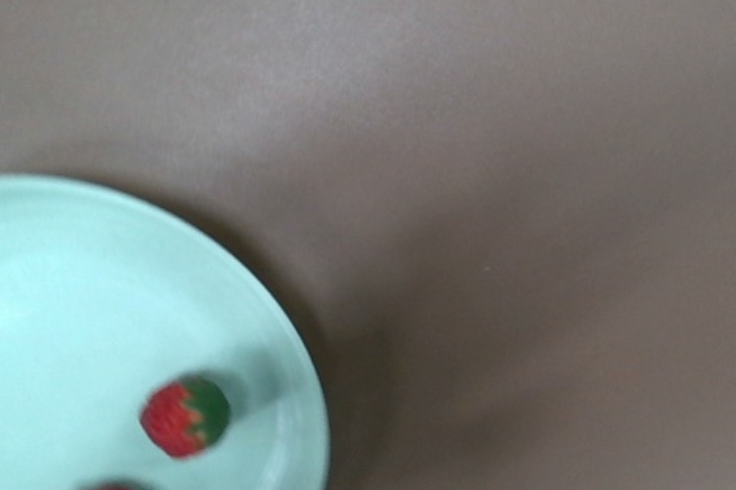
(1) Going by the photo, to move the pale mint-green plate at column 54, row 296 to where the small red strawberry at column 185, row 417 is, would you go right or left?
Solution: Right
(2) Would you say the small red strawberry at column 185, row 417 is narrower than 60 mm? Yes or no?
Solution: Yes
(3) As the frame is displayed, does the small red strawberry at column 185, row 417 sit down or up from the pale mint-green plate at column 54, row 296?
Solution: Down
